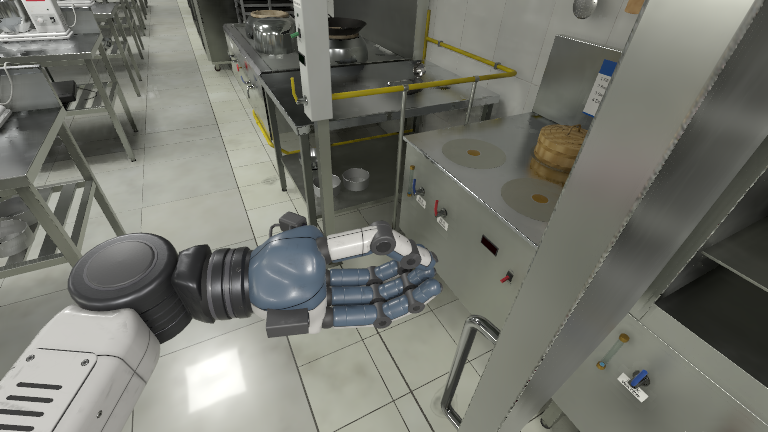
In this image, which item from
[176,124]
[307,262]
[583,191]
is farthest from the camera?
[176,124]

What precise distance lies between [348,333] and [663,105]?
159.3cm

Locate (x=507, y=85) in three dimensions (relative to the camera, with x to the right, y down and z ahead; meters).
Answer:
(0.676, -0.715, 1.894)

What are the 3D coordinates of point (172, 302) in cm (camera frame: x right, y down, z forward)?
(-16.5, 6.7, 27.0)

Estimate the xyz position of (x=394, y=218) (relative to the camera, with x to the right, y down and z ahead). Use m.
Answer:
(0.060, 0.014, 1.987)

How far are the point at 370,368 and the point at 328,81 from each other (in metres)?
1.185

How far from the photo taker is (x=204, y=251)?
0.280 metres

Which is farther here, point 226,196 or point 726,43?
point 226,196

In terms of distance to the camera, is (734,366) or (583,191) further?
(734,366)

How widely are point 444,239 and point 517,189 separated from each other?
35.9 centimetres

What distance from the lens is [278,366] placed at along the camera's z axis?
146.9cm

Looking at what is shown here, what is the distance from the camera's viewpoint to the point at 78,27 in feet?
8.453

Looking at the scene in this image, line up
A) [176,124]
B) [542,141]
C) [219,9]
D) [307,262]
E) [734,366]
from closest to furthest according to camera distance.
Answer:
[307,262] → [734,366] → [542,141] → [176,124] → [219,9]

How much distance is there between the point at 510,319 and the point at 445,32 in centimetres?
233.8

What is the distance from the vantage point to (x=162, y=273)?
0.836 feet

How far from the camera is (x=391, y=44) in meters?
2.657

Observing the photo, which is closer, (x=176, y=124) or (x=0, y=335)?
(x=0, y=335)

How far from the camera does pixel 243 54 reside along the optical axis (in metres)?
2.404

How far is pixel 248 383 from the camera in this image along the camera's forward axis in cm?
140.7

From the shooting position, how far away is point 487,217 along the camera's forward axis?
112.1 centimetres

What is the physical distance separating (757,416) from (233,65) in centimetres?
376.3

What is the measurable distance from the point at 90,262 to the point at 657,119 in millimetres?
364

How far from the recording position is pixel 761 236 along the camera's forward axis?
777 millimetres
